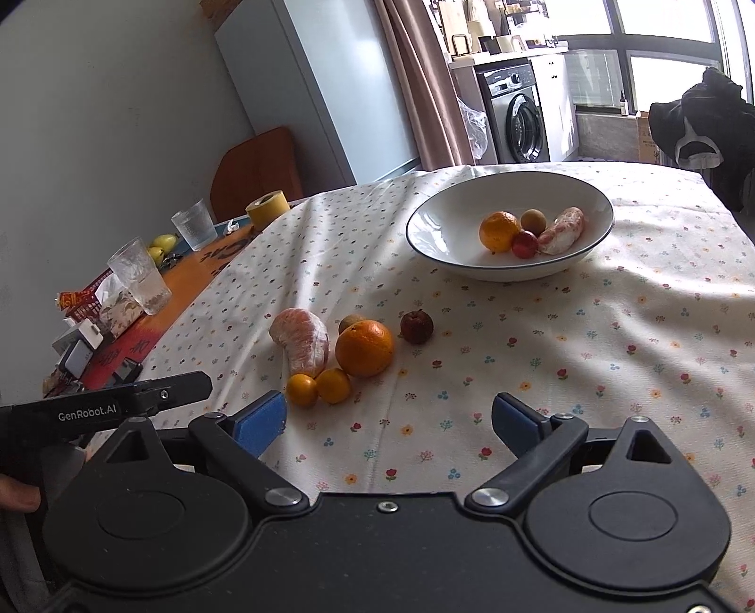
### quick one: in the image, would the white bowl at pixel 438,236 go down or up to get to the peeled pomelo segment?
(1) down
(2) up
1

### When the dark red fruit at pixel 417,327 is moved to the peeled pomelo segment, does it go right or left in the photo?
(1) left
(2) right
1

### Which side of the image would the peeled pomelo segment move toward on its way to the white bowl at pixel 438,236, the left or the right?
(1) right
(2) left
1

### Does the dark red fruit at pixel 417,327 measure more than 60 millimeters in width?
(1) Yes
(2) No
2

